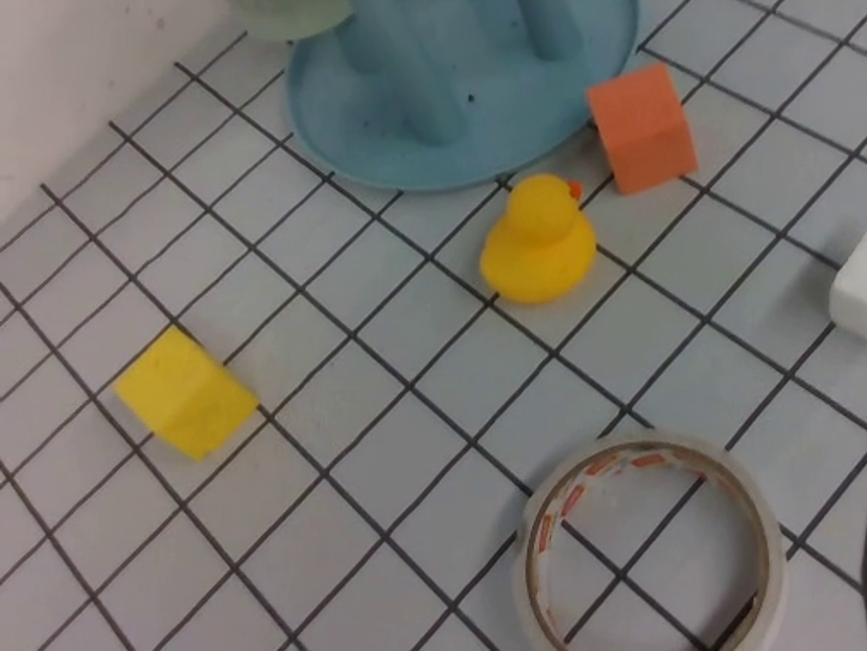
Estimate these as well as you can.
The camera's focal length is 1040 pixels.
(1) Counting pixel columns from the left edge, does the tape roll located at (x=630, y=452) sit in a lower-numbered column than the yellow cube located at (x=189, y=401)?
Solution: no
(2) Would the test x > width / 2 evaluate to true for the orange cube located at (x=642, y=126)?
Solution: yes
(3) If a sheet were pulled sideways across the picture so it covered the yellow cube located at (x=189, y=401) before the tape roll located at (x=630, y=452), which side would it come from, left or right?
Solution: left
